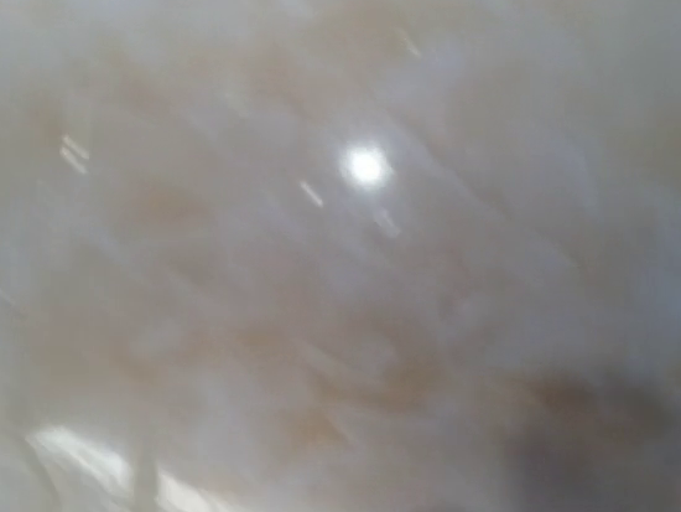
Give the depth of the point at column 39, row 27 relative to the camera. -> 7.3 in
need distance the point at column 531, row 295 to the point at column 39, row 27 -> 6.7 in
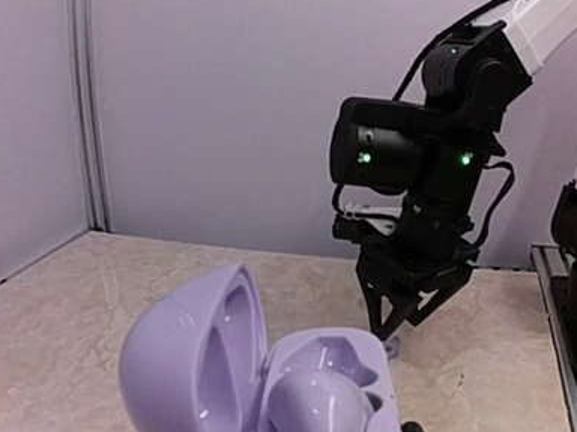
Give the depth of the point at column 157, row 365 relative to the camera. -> 2.5 in
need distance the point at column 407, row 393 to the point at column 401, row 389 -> 0.3 in
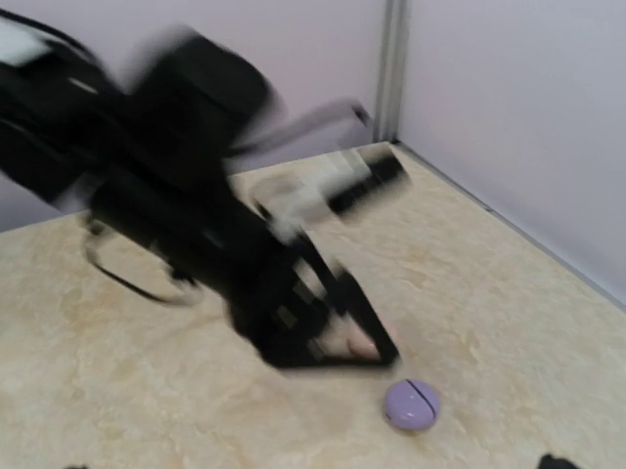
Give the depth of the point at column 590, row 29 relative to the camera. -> 20.8 in
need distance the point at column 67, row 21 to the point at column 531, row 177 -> 26.5 in
